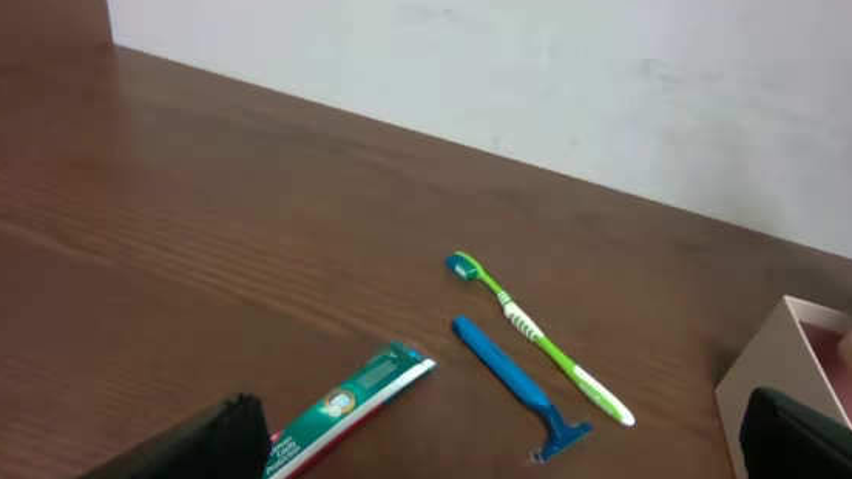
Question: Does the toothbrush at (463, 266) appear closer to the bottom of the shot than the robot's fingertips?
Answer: No.

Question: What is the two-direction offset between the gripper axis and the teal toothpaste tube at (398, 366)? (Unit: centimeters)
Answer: It's 5.6 cm to the left and 12.6 cm down in the gripper's frame.

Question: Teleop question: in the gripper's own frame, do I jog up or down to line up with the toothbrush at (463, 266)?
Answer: In the tool frame, pointing straight at the toothbrush at (463, 266) requires the gripper to move down.

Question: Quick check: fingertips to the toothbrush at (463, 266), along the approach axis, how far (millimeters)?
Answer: 277 mm.

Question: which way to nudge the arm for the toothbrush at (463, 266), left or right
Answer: That's left.

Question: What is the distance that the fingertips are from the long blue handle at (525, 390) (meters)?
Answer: I'd put it at 0.214 m.

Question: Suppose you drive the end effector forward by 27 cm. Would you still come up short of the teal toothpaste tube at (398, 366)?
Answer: no

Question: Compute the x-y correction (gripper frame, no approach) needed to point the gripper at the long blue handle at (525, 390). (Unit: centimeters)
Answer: The sideways and vertical offset from the gripper's axis to the long blue handle at (525, 390) is 1.9 cm to the right and 14.1 cm down.

